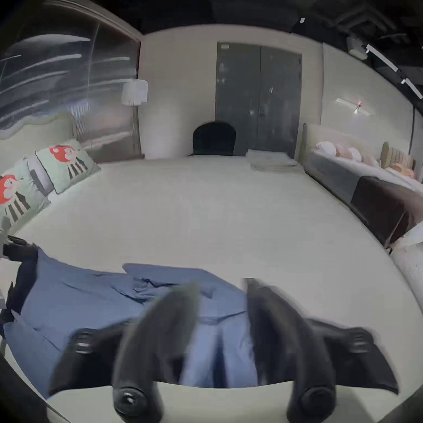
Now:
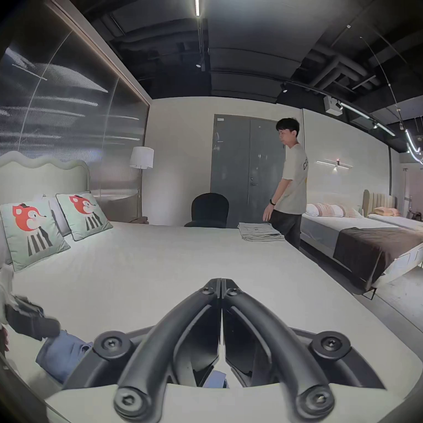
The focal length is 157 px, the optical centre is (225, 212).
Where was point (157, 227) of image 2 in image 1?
[152, 162]
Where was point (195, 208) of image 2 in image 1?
[197, 138]
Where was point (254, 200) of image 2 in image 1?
[265, 133]
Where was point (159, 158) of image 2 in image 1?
[155, 92]
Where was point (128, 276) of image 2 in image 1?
[97, 223]
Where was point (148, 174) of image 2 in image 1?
[144, 110]
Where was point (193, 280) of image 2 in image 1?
[178, 222]
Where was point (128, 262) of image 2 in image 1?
[103, 206]
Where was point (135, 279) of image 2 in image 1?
[103, 227]
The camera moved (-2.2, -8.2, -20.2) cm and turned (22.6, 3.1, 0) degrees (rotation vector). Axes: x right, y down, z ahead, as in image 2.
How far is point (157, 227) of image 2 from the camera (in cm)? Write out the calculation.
Same point in image 1: (152, 162)
Lens distortion: too large to triangulate
Depth by eye ≈ 125.0 cm
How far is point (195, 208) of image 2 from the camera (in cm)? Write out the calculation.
Same point in image 1: (197, 138)
Lens distortion: too large to triangulate
Depth by eye ≈ 199.1 cm
